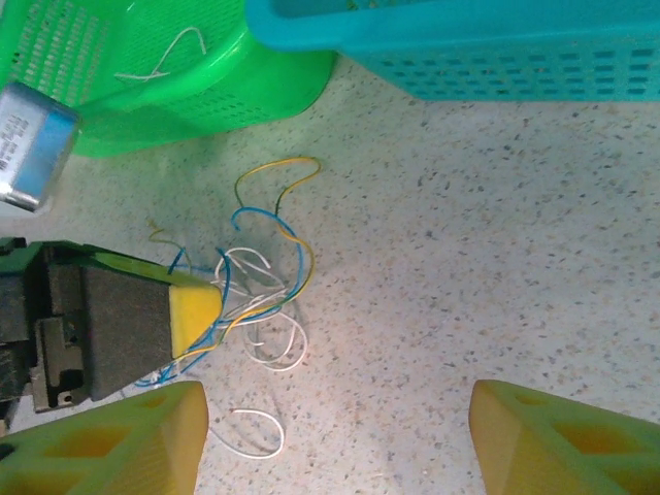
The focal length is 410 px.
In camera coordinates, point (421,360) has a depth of 20.4 cm.
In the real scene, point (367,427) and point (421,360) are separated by 4.6 cm, point to point.
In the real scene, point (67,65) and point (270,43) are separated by 38.2 cm, point to point.
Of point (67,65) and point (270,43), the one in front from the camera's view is point (270,43).
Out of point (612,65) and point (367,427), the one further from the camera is point (367,427).
